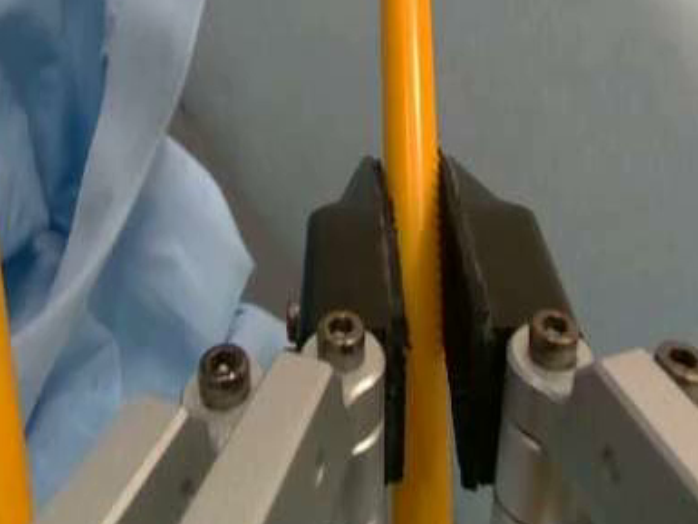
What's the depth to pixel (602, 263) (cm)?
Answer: 46.8 centimeters
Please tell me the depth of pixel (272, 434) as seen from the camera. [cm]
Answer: 7.0 centimeters
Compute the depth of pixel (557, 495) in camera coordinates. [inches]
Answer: 3.5 inches
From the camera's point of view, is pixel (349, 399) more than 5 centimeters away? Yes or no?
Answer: yes
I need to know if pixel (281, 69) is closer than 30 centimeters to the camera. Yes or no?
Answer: no
